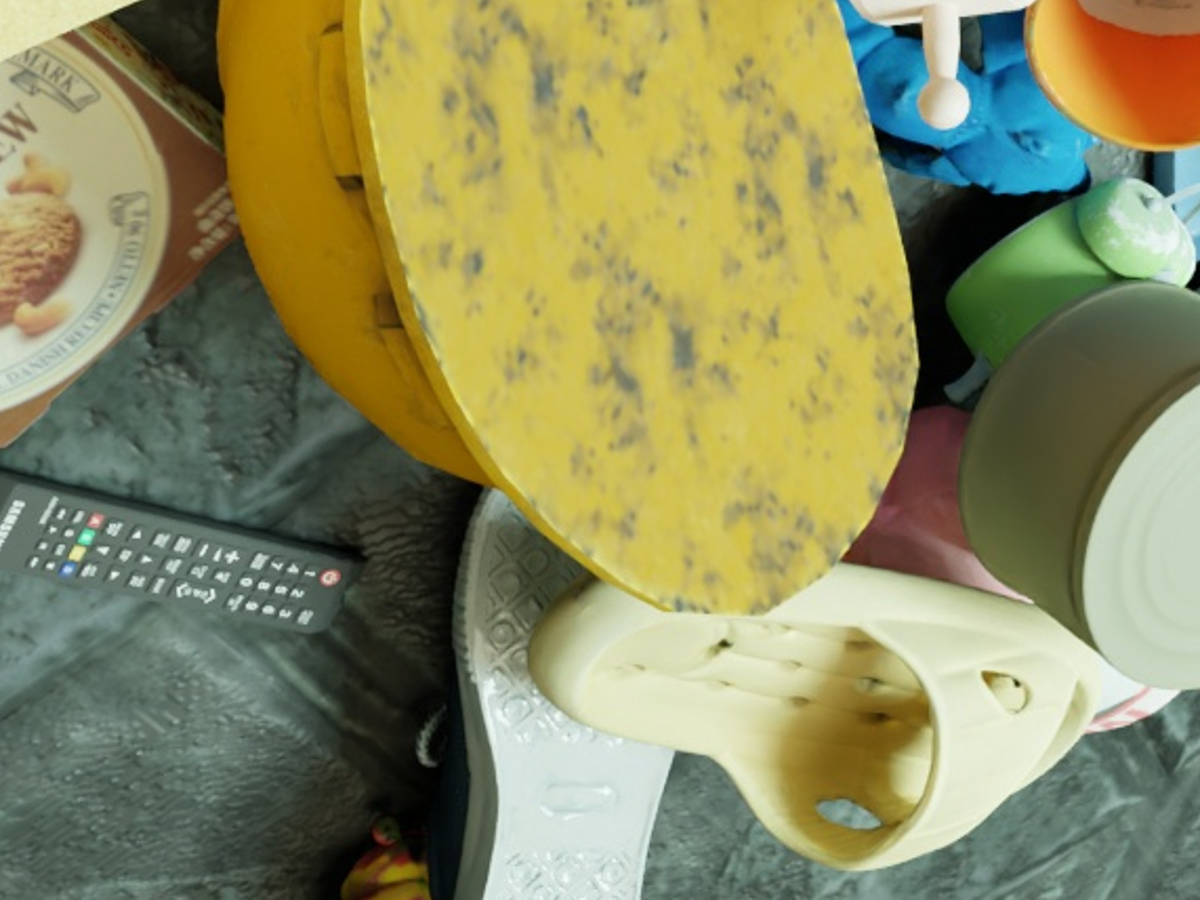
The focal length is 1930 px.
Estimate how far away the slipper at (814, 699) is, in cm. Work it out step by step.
Edge pixels: (531, 637), (1064, 757)
Physical span across the view ≈ 19.5 cm
Span in pixels = sqrt((1064 - 531)^2 + (757 - 637)^2) = 546 px
Distance from the camera = focal length * physical span / span in pixels = 1930 * 19.5 / 546 = 68.9 cm
